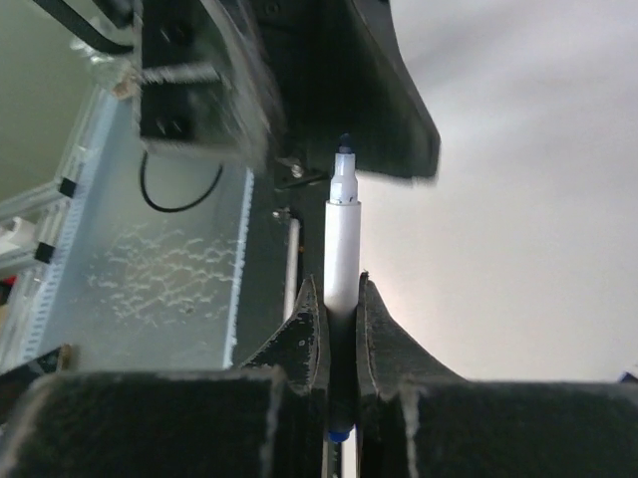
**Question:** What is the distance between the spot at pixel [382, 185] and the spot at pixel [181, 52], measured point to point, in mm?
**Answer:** 321 mm

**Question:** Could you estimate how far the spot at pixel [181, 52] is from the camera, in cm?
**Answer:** 14.0 cm

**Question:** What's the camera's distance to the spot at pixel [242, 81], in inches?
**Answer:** 3.9 in

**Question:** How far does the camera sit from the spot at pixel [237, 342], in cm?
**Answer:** 44.3 cm

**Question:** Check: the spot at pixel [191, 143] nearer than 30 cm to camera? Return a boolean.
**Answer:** True

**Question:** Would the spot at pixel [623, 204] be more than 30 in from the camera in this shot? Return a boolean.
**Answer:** False

